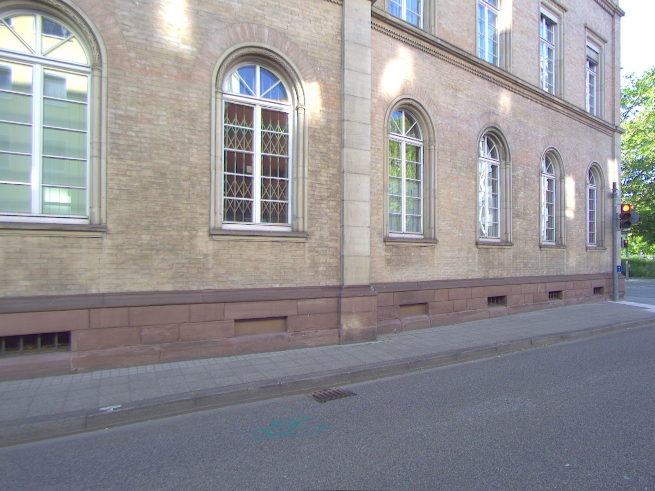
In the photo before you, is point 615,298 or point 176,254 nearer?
point 176,254

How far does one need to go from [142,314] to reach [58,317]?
3.07ft

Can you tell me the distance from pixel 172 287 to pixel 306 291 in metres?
2.02

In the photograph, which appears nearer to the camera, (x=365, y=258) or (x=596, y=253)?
(x=365, y=258)

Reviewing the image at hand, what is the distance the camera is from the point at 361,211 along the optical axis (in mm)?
7057

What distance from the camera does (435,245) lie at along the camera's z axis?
8.74 metres

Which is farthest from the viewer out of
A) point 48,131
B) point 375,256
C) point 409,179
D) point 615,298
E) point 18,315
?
point 615,298

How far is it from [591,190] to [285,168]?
40.5ft

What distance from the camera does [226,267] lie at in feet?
20.2

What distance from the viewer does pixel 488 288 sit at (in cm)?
973

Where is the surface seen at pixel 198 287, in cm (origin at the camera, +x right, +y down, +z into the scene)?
(-186, 59, 595)

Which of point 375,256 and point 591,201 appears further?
point 591,201

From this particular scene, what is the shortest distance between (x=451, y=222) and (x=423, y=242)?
3.39 ft

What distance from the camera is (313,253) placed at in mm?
6775

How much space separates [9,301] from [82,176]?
5.63 ft

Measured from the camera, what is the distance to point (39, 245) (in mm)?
5138

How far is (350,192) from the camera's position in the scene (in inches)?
276

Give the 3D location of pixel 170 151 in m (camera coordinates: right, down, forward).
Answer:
(-2.22, -1.28, 5.85)

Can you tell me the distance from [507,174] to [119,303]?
932 centimetres

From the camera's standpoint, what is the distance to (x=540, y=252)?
1134 cm

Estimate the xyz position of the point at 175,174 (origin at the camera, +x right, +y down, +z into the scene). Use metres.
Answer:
(-2.15, -0.96, 5.84)

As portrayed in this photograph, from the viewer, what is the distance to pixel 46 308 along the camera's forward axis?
5.11 m

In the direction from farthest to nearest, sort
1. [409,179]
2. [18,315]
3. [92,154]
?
[409,179] → [92,154] → [18,315]
